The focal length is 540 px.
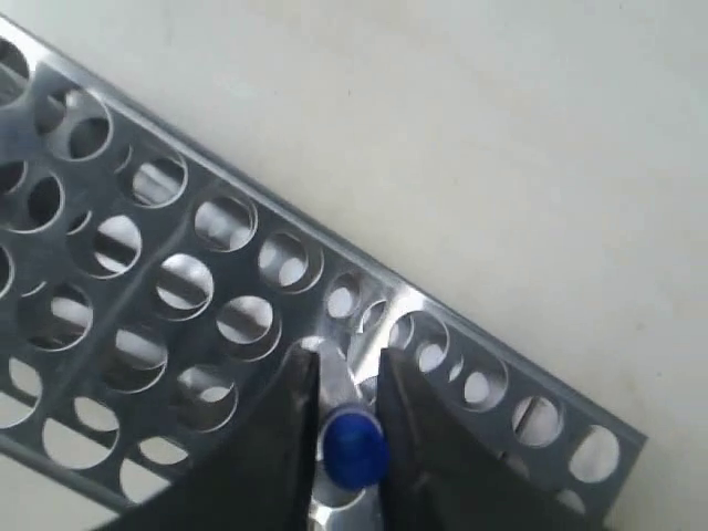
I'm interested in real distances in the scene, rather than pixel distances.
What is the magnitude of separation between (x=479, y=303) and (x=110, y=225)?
183mm

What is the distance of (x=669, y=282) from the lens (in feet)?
1.004

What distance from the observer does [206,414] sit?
17.8cm

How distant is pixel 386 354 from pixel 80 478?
0.117 meters

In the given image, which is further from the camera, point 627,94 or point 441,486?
point 627,94

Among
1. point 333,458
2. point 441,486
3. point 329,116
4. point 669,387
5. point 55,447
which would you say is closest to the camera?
point 441,486

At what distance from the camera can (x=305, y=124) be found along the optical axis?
26.3 cm

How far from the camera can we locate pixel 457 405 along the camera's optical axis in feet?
0.626

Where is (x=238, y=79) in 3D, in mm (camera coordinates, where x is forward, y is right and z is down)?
(257, -54, -76)

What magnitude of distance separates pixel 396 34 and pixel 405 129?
0.047m

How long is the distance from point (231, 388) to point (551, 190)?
198mm

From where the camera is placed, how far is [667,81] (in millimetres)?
306

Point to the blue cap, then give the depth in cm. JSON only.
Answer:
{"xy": [354, 448], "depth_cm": 9.2}

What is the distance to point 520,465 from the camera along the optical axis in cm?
19.5

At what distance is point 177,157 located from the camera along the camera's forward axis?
0.174 metres

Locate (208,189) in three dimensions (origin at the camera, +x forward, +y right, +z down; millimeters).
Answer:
(175, -46, -17)

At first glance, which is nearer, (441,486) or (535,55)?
(441,486)

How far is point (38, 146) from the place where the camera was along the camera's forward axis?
0.165 m
